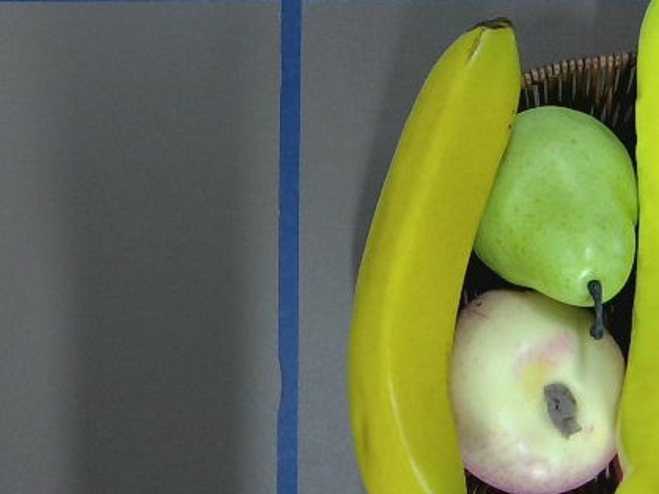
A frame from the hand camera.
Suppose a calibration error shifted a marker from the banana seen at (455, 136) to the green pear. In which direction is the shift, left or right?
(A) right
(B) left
A
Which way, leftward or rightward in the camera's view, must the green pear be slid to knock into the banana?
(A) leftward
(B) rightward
A
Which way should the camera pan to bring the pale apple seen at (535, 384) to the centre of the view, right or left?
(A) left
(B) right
B
